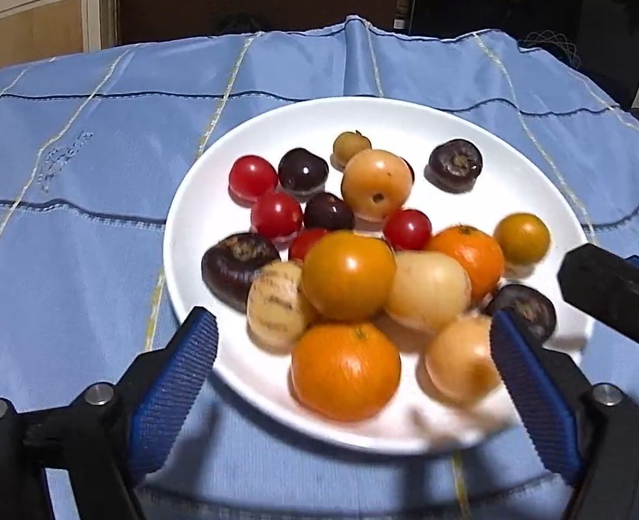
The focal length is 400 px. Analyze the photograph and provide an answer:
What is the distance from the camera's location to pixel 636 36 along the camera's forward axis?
93.9cm

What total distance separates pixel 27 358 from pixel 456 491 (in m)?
0.243

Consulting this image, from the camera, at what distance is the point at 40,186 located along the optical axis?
0.269 metres

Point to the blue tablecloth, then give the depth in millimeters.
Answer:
(85, 183), 274 millimeters

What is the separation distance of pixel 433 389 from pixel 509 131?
0.266 meters

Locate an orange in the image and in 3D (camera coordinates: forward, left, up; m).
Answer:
(346,371), at (0.155, -0.010, -0.044)

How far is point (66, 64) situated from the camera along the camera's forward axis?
40.0 cm

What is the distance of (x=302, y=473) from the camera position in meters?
0.171

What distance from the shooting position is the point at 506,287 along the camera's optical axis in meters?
0.200

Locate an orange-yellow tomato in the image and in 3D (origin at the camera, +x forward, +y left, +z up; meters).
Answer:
[349, 277], at (0.158, -0.012, -0.007)

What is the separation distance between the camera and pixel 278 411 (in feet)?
0.503

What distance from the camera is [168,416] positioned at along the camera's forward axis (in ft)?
0.286

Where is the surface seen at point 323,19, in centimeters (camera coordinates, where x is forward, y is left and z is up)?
(102.2, -0.2, 69.5)

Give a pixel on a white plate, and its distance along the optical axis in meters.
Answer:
[513,187], 0.269 meters

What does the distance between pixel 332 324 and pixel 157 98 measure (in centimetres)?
30.8

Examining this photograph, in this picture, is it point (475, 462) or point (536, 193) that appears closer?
point (475, 462)

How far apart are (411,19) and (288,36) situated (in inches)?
30.00

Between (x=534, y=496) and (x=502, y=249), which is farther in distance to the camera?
(x=502, y=249)

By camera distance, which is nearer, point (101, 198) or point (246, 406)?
point (246, 406)

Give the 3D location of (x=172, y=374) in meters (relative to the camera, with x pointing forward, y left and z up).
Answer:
(0.092, 0.036, -0.029)

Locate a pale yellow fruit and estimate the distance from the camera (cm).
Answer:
[462,360], 16.6 cm

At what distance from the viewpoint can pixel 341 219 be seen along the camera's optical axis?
22.8 centimetres
